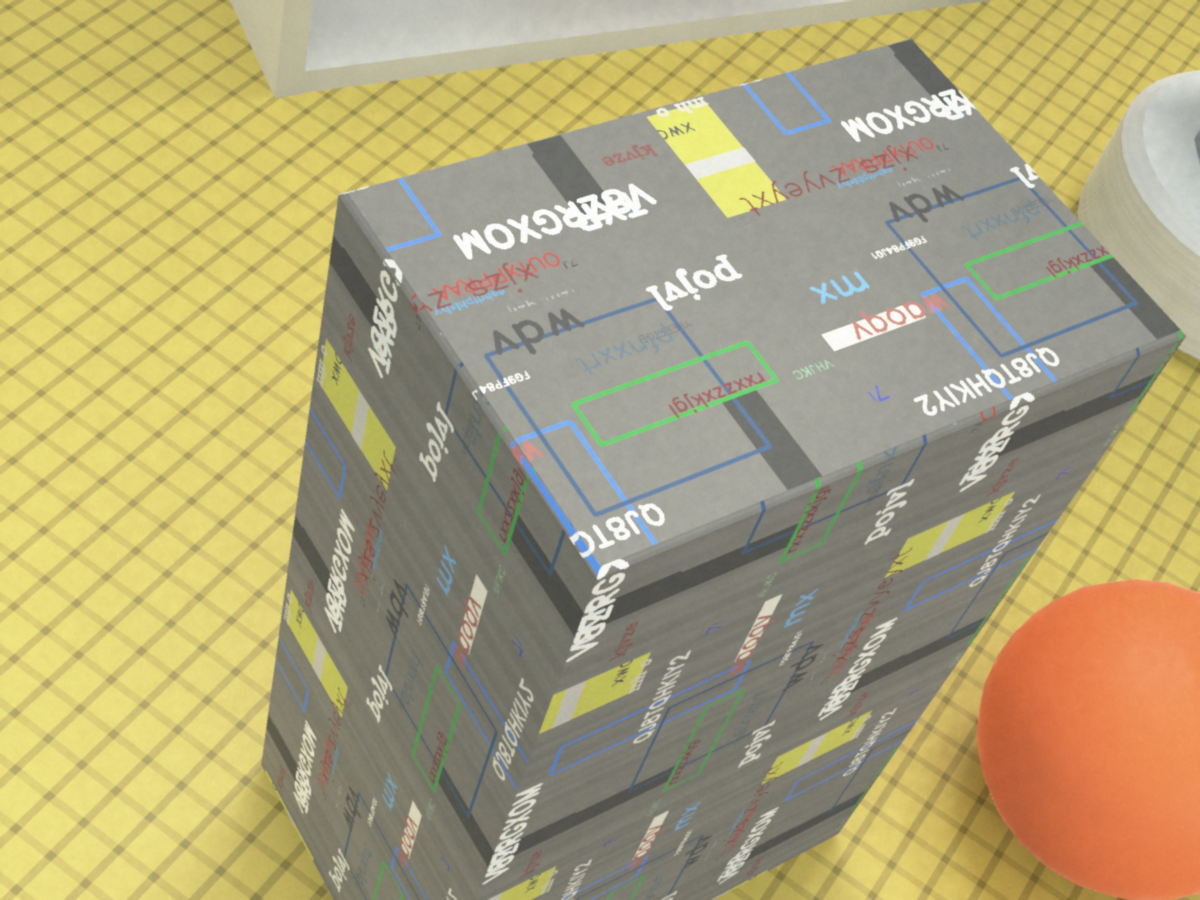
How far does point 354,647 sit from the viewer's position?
27.6 centimetres

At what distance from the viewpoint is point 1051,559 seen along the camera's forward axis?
1.361 ft

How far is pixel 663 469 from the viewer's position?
8.25 inches

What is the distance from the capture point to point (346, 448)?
0.252 metres

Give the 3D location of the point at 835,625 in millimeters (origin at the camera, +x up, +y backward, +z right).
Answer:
(-25, -257, 33)

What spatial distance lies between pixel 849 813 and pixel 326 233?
182 millimetres

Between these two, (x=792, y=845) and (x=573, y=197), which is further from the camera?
(x=792, y=845)

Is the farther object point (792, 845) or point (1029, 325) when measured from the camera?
point (792, 845)

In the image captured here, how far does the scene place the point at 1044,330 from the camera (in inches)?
9.33

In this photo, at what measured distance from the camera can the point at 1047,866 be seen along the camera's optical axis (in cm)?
35.2

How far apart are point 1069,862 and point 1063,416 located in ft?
0.428

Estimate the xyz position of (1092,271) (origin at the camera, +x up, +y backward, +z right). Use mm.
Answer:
(24, -246, 66)

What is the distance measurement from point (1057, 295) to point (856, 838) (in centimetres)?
15.4

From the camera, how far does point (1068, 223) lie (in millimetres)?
251

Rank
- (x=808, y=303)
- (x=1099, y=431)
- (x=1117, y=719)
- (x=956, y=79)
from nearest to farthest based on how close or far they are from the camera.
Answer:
(x=808, y=303), (x=1099, y=431), (x=1117, y=719), (x=956, y=79)

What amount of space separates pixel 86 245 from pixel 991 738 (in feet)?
0.737

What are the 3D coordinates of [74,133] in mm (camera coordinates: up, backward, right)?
(75, -432, -124)

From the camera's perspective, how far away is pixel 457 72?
18.62 inches

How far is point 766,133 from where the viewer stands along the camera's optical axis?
0.249 m

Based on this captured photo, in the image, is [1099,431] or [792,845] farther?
[792,845]

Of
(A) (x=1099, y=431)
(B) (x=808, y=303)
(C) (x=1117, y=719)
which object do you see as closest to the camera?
(B) (x=808, y=303)

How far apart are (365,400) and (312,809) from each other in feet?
0.361
